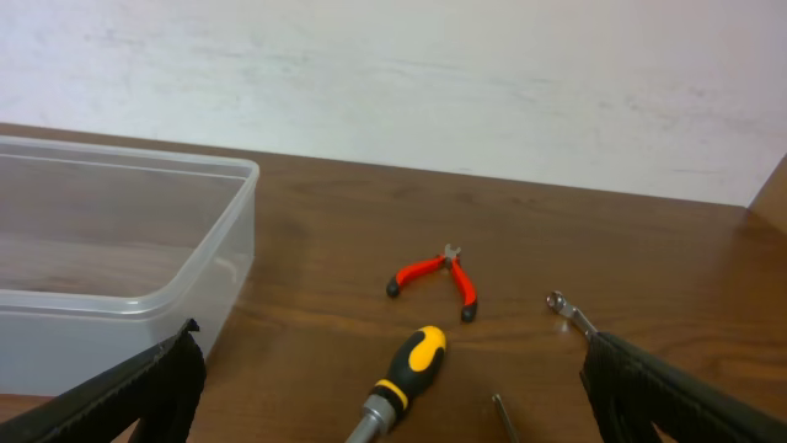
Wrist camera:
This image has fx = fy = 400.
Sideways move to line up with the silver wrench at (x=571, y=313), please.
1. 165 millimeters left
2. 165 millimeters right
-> 2.
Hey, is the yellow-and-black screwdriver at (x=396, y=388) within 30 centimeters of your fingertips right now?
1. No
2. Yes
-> 2.
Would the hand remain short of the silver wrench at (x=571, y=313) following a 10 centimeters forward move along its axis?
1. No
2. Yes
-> 2.
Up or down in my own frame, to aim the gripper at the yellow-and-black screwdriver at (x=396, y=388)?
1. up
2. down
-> 2.
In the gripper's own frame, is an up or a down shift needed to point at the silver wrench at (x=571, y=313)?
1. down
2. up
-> 1.
